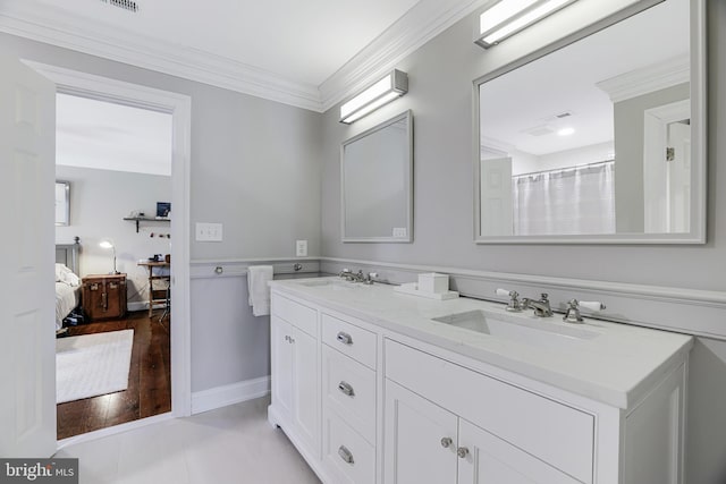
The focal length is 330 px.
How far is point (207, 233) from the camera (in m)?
2.23
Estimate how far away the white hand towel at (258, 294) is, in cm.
230.5
